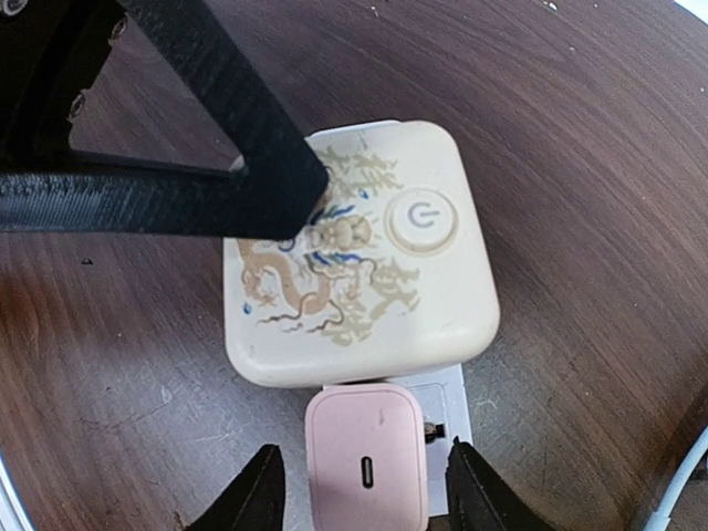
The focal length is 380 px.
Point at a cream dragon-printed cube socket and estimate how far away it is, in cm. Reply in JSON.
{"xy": [365, 266], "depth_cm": 7.1}
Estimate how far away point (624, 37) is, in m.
0.206
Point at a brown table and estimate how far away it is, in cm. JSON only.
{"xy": [575, 133], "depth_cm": 18.1}
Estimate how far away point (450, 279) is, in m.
0.068
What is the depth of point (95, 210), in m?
0.048
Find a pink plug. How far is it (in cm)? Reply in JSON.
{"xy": [365, 448], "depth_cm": 8.1}
